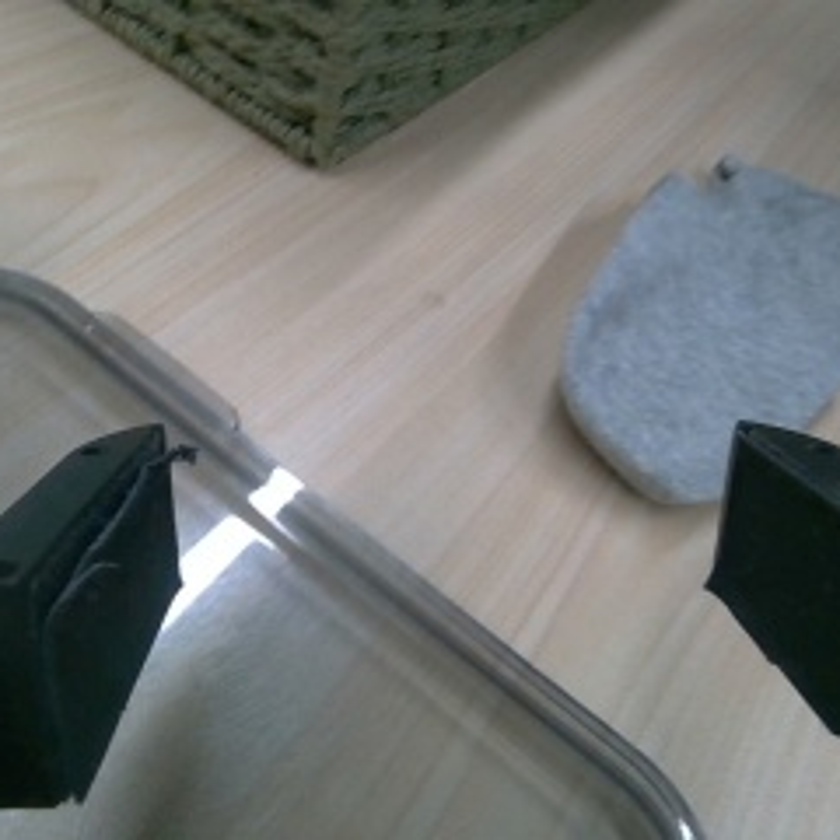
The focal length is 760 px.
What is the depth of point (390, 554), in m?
0.155
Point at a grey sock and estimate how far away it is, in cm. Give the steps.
Position in the image: (736, 295)
Edge pixels: (606, 261), (829, 398)
Apparent span = sqrt((829 - 606)^2 + (398 - 261)^2) = 262 px
Actual span ≈ 7.2 cm
Depth = focal length * actual span / apparent span = 760 * 7.2 / 262 = 20.9 cm
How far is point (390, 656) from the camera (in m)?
0.143
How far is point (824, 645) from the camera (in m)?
0.081
